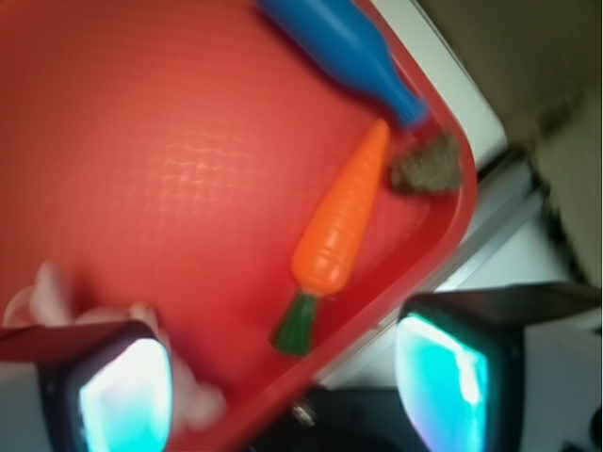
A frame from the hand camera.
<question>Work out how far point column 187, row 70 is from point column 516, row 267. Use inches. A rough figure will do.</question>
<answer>approximately 9 inches</answer>
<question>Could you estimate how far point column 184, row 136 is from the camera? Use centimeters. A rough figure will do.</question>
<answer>approximately 16 centimeters</answer>
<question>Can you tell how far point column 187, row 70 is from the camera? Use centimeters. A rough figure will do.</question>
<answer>approximately 16 centimeters</answer>
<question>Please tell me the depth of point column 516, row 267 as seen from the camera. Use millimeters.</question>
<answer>approximately 191 millimeters</answer>
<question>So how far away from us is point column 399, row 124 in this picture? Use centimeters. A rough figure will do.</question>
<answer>approximately 18 centimeters</answer>
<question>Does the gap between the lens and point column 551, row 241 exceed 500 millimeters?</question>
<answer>no</answer>
